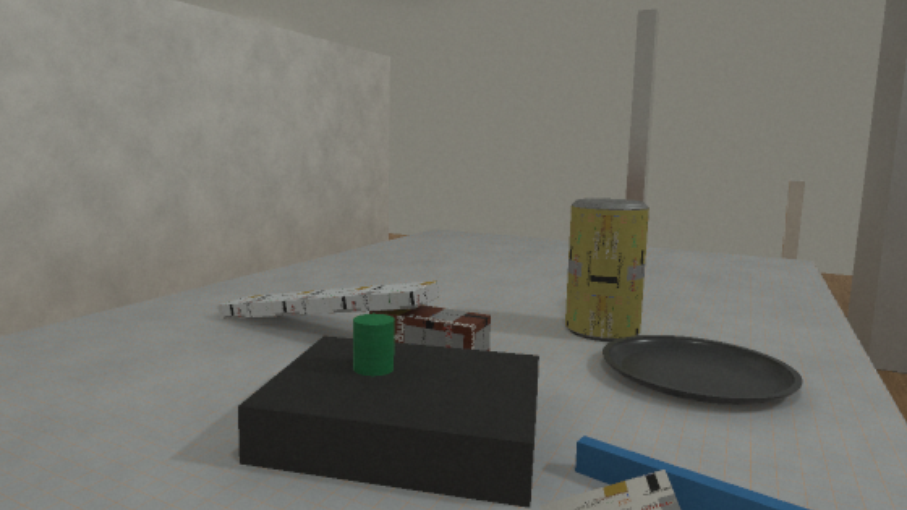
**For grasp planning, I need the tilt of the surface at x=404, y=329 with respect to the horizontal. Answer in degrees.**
90

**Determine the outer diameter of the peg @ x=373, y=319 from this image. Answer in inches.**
1

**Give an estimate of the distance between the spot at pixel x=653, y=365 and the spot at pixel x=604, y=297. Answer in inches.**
3

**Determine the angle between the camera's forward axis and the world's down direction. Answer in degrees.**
80

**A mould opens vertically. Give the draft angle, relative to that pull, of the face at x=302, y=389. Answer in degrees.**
90

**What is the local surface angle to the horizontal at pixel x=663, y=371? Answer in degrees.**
1

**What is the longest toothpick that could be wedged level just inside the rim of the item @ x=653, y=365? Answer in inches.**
5

